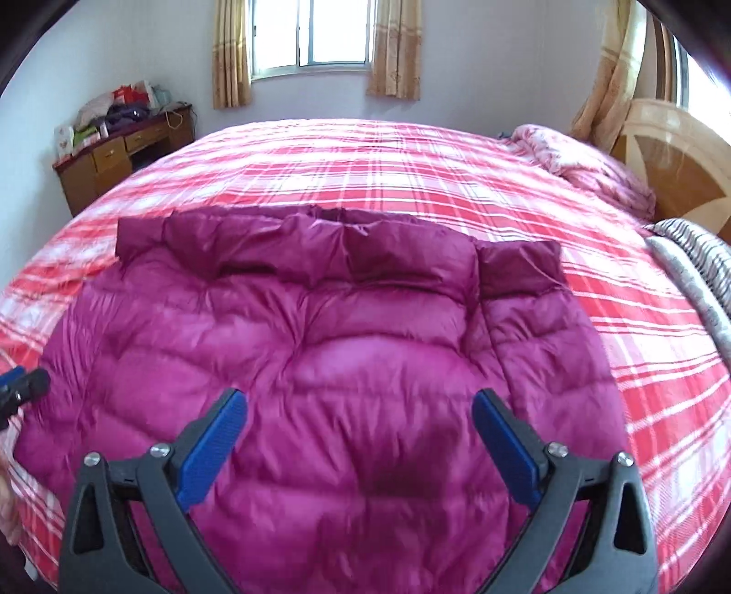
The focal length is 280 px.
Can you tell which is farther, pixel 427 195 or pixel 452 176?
pixel 452 176

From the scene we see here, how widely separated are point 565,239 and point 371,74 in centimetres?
185.6

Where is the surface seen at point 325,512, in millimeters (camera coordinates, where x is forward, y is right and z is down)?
(98, -14, 87)

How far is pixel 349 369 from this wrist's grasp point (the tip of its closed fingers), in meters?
0.012

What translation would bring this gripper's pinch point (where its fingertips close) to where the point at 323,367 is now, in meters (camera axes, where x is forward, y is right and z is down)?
(0.010, -0.018, -0.009)

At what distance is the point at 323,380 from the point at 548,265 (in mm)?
178

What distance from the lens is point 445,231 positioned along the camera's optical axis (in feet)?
0.601

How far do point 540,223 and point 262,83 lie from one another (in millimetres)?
2191

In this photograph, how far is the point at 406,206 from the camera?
333mm

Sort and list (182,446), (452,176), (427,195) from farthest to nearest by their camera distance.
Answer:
(452,176), (427,195), (182,446)

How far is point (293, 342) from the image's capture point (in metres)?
0.157

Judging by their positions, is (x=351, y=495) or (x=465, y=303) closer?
(x=351, y=495)

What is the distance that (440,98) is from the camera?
1457 mm

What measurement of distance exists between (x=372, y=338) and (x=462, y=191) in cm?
35.7

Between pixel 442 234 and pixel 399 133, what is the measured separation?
0.793 metres

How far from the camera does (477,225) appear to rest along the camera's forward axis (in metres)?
0.314

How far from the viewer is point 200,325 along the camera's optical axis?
15.4 cm

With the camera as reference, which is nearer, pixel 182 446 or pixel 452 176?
pixel 182 446

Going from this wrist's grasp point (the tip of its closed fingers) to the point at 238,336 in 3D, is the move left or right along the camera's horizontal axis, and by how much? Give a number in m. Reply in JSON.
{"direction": "left", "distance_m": 0.070}

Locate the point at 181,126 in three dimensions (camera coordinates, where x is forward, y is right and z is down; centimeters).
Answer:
(153.6, -141.6, -149.2)

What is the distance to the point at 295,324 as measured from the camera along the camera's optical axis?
0.535 ft

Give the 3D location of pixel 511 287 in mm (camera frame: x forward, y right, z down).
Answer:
(177, 110, -17)

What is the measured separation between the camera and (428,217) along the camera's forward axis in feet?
1.031

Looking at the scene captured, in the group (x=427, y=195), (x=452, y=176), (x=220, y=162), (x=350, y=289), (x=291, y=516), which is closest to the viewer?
(x=291, y=516)

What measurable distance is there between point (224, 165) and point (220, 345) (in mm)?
541

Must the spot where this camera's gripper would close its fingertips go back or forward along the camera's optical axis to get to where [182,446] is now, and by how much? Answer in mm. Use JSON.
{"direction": "back", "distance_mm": 63}

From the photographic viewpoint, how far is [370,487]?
10.7 cm
